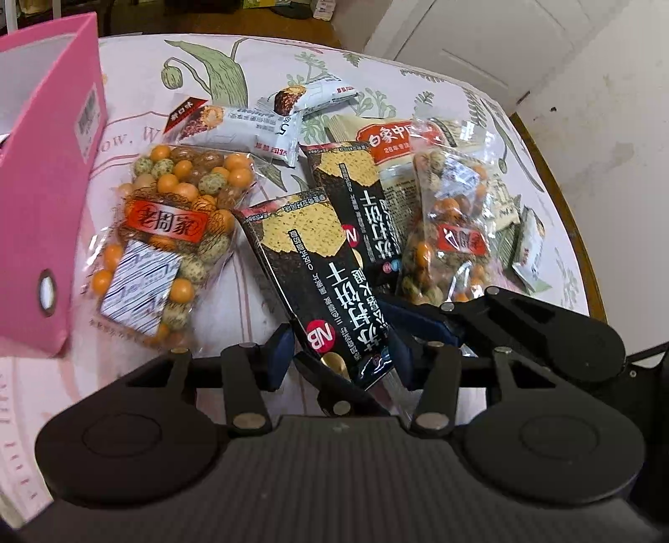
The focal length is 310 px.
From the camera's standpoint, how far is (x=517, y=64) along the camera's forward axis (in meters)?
1.144

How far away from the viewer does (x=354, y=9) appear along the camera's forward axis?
1.090 meters

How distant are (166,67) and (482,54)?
4.636ft

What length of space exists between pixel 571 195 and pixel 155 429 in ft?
5.733

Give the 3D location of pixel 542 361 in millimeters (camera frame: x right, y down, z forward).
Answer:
(87, 44, 107)

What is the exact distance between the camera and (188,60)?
260 millimetres

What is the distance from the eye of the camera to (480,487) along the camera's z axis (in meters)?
0.039

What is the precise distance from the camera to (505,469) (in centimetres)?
4.1

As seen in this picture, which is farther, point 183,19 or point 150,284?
point 183,19

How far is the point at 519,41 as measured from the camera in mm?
1004

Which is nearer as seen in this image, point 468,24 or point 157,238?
point 157,238

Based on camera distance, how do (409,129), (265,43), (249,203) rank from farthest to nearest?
(265,43) → (409,129) → (249,203)

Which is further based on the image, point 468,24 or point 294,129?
point 468,24

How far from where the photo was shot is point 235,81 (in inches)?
10.51

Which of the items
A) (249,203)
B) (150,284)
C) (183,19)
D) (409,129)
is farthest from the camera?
(183,19)

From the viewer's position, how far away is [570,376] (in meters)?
0.093

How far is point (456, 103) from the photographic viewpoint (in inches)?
16.08

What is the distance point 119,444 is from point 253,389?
3.9 centimetres

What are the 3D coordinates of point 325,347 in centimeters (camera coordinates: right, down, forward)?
(-0.6, 4.7, 15.6)

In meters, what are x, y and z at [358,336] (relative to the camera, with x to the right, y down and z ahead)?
(0.011, 0.043, 0.165)

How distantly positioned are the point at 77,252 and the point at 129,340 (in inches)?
2.93

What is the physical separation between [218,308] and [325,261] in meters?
0.075

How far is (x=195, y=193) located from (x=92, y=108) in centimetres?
12.0
